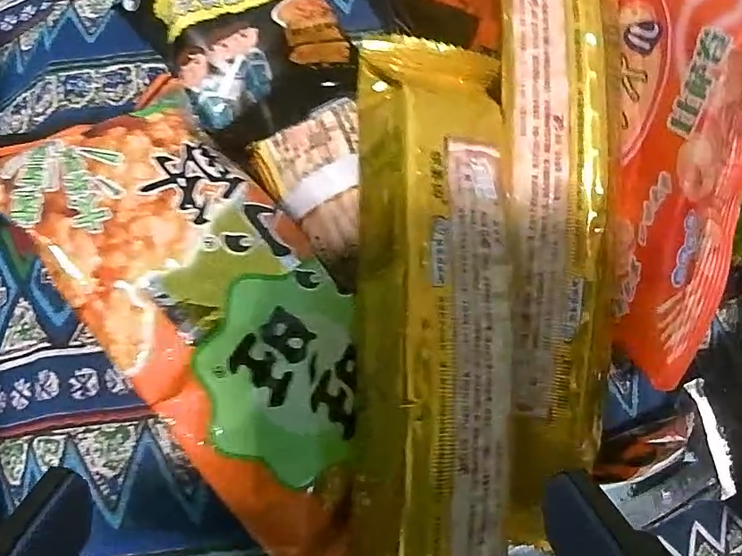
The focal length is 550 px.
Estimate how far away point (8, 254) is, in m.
0.19
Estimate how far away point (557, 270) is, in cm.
13.6
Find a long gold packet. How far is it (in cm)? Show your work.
Location: (434, 277)
Edge pixels: (358, 407), (508, 412)
Apparent span = √((508 − 358)² + (412 − 407)²) = 150 px
Actual span ≈ 3.8 cm
Distance = focal length × actual span ÷ apparent span = 550 × 3.8 ÷ 150 = 13.9 cm
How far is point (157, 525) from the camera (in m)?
0.17
